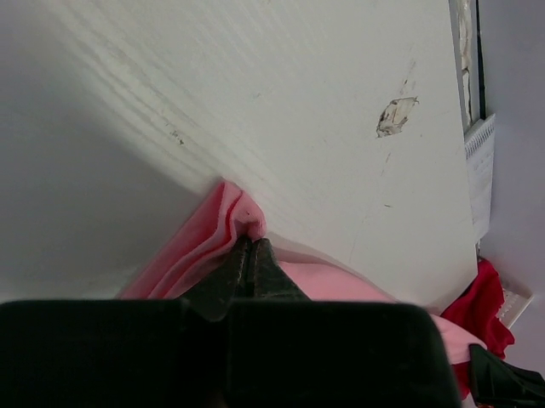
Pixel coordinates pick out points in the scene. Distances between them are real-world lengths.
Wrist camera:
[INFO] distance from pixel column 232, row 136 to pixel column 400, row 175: 14.1 centimeters
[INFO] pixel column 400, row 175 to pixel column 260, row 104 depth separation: 9.8 centimeters
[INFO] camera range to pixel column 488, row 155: 34.9 centimeters
